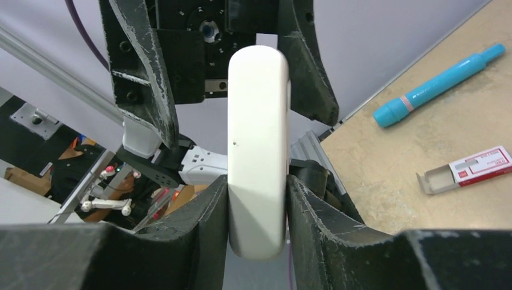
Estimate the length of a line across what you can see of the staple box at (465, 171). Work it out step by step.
True size ≈ 3.9 cm
Edge pixels: (461, 158), (469, 184)
Size in pixels = sqrt((469 - 461)^2 + (184 - 158)^2) = 27 px
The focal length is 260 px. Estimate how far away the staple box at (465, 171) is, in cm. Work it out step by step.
Depth = focal length * true size / size in pixels = 260 * 3.9 / 27 = 37.6 cm
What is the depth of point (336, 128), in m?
0.695
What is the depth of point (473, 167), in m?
0.371
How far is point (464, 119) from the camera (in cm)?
43.8
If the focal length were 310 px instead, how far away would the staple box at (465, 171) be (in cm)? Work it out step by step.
Depth = focal length * true size / size in pixels = 310 * 3.9 / 27 = 44.8 cm
